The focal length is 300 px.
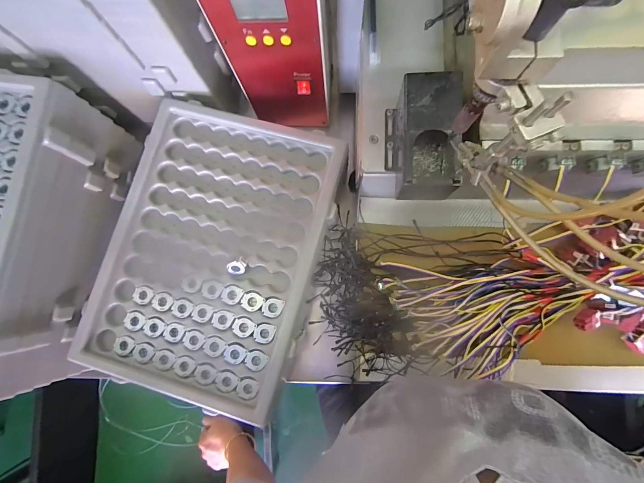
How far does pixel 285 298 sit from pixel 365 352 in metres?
0.143

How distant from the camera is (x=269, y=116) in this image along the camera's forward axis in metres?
0.502

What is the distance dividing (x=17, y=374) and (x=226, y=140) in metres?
0.401

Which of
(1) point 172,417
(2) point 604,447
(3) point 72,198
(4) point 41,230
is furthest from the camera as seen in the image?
(1) point 172,417

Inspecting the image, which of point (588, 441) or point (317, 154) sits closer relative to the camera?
point (588, 441)

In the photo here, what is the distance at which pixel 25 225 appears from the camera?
0.364 m

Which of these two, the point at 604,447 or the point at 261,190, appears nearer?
the point at 604,447

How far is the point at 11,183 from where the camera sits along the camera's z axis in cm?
36.8

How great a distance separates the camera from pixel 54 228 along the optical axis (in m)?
0.402

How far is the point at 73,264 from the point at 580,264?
0.719m

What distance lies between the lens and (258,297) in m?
0.409

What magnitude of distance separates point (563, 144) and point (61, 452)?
3.601ft

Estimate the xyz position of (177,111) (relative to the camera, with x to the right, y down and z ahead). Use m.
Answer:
(-0.219, -0.196, 0.456)

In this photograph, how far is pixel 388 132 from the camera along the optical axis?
35.8 cm

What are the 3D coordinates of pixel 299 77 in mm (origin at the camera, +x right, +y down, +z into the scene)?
(-30, -217, 403)

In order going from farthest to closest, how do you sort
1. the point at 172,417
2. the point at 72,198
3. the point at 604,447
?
the point at 172,417
the point at 72,198
the point at 604,447

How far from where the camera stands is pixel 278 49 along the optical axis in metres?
0.355

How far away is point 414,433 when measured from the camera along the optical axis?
0.771 feet

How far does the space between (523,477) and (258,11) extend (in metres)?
0.449

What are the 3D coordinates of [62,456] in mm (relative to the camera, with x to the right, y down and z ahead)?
(-609, 503, 694)

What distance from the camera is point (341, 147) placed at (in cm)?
42.1

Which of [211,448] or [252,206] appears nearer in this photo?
[252,206]
